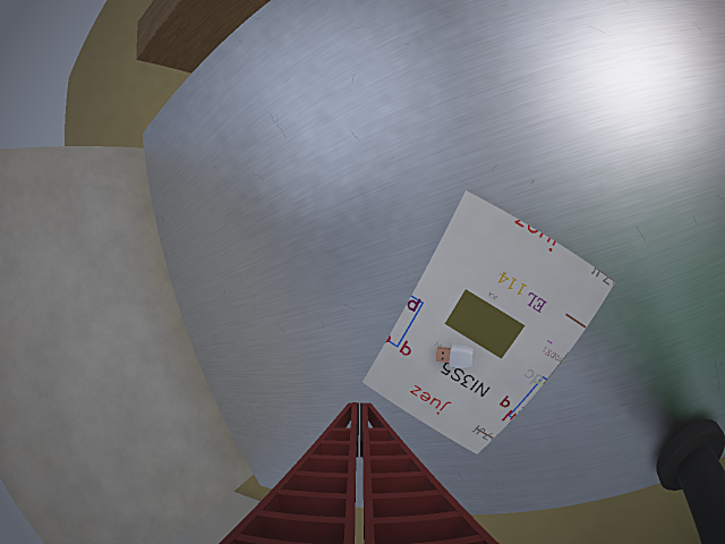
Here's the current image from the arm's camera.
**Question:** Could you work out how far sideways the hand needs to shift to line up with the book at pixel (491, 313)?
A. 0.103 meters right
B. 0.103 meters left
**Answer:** A. 0.103 meters right

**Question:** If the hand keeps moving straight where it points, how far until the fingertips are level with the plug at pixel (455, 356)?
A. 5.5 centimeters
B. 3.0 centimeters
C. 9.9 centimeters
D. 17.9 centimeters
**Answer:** C. 9.9 centimeters

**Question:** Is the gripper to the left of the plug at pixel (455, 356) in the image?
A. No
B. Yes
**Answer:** B. Yes

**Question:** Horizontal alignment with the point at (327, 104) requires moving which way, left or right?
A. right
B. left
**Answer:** B. left

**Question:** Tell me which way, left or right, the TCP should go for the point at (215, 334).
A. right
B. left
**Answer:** B. left

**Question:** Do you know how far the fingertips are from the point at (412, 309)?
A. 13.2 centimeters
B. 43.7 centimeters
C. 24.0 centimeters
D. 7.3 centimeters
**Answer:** A. 13.2 centimeters

